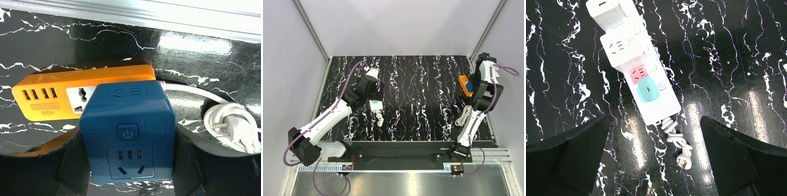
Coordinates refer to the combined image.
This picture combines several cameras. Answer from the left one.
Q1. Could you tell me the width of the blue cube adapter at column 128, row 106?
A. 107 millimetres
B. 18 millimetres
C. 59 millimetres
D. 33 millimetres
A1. C

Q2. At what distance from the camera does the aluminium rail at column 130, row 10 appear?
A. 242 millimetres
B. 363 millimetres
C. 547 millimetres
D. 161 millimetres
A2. D

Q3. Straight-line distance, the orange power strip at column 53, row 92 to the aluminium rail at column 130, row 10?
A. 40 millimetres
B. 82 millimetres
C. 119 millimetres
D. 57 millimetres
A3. C

